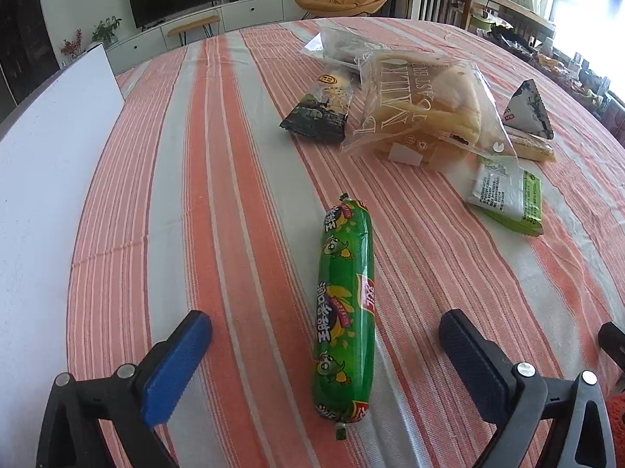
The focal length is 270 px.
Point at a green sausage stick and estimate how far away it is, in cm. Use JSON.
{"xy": [346, 306], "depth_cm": 9.2}
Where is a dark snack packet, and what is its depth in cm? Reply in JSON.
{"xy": [320, 108], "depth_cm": 17.7}
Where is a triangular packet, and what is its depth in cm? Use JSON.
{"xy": [529, 111], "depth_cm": 16.7}
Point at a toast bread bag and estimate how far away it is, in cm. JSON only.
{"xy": [424, 111], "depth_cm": 12.4}
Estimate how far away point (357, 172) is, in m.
0.159
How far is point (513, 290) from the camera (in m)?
0.114
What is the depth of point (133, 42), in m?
1.504
